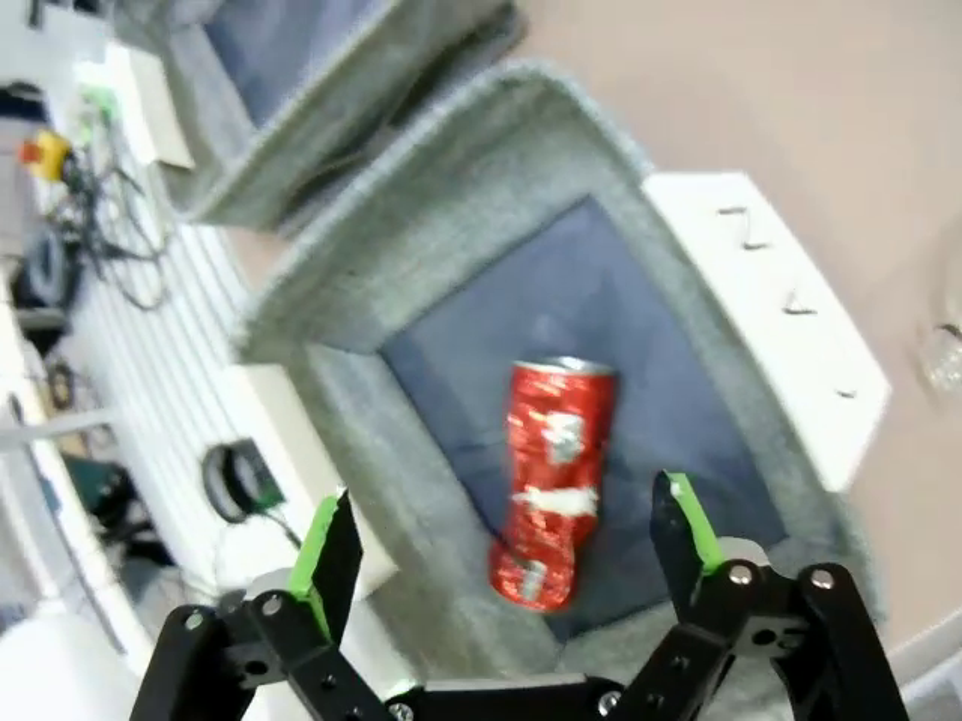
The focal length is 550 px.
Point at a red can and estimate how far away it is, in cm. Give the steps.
Pixel: (558, 466)
Edge pixels: (511, 479), (599, 491)
Apparent span = √((599 - 511)² + (491 - 479)²) = 89 px
True span ≈ 4.6 cm
Depth = focal length × true span / apparent span = 550 × 4.6 / 89 = 28.4 cm
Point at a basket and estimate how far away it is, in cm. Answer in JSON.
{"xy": [438, 227], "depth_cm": 28.8}
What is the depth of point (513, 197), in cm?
28.0
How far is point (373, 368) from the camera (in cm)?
33.6
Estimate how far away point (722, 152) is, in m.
0.257
